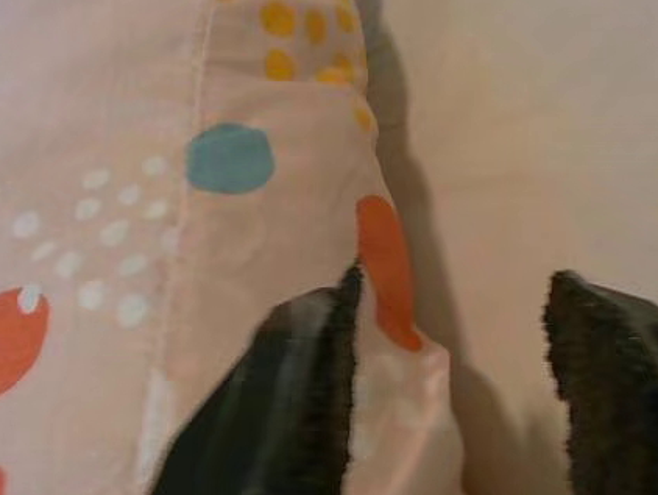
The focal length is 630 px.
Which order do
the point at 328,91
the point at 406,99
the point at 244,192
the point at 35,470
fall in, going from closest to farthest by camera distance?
the point at 35,470 → the point at 244,192 → the point at 328,91 → the point at 406,99

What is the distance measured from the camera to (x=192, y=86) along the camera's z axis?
0.688ft

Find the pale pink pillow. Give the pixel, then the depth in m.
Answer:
(95, 195), 0.190 m

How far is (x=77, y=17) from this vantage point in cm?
24.5

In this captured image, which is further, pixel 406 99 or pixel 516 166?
pixel 406 99

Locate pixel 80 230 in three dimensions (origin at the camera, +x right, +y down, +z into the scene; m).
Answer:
(-0.069, -0.005, 0.184)

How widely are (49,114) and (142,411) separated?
0.118 metres

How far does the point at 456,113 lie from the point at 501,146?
3.8 cm

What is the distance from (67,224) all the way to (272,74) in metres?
0.086

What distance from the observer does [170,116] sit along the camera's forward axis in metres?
0.203

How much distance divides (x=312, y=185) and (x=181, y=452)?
0.450 ft

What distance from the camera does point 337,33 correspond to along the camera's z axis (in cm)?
26.5

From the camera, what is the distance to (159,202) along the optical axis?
0.182m

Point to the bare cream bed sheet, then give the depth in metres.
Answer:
(641,85), 0.206 metres

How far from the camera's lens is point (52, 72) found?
0.754 feet

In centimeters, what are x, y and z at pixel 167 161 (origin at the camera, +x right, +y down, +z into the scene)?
(-4.7, -2.5, 19.1)

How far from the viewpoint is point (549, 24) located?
0.256 meters

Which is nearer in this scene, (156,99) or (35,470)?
(35,470)

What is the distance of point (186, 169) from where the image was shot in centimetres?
18.7
